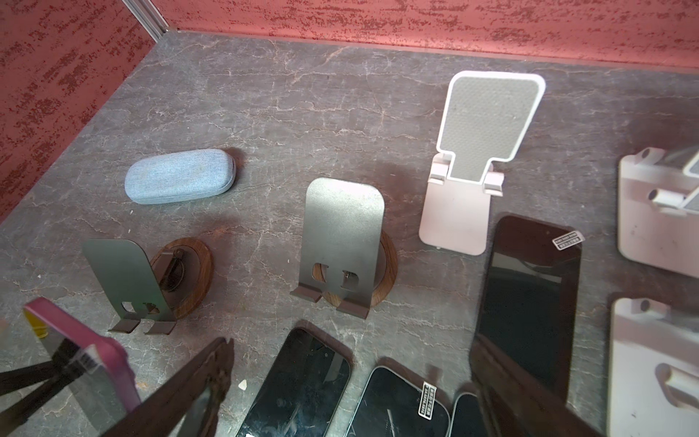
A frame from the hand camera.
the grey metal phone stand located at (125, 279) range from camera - 23.4 centimeters
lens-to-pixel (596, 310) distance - 21.8 centimeters
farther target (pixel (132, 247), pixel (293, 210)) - Pixel (293, 210)
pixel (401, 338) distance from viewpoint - 23.8 centimeters
